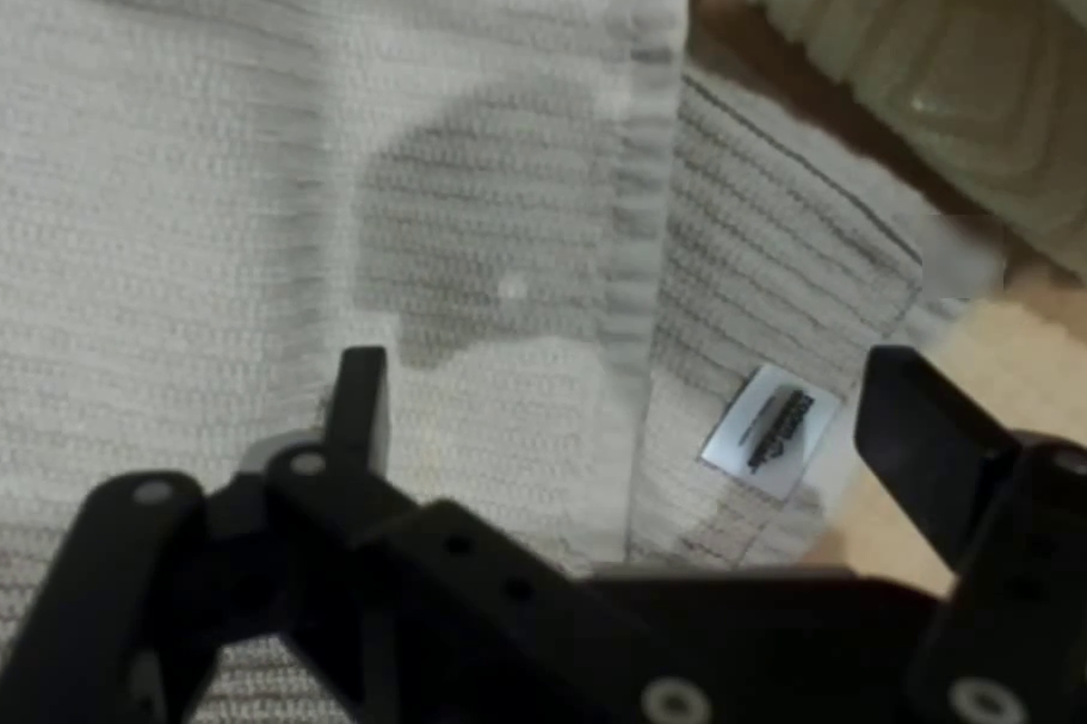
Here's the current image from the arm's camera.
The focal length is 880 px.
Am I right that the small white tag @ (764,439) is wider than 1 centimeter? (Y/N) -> Y
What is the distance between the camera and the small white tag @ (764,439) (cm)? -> 18.7
